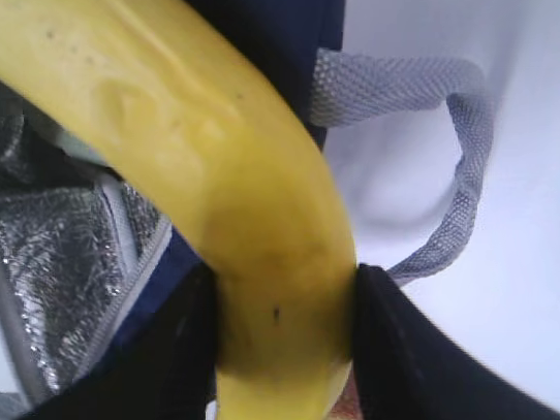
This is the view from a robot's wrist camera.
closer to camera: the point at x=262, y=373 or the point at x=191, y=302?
Between the point at x=191, y=302 and the point at x=262, y=373, the nearer to the camera turns out to be the point at x=191, y=302.
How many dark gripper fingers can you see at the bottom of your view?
Two fingers
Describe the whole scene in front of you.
A yellow banana with a few small dark spots curves from the upper left down to between my two dark gripper fingers. Behind it is a dark blue fabric item with a shiny silver lining and a grey woven strap, all on a pale surface.
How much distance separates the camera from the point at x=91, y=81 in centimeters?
The distance between the camera and the point at x=91, y=81 comes out to 9.1 centimetres.
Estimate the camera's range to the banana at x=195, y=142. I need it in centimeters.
Measured from the camera, the banana at x=195, y=142 is 9.5 centimetres away.
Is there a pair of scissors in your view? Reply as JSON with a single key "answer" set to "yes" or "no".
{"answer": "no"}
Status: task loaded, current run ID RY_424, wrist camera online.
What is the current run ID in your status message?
The current run ID is RY_424.
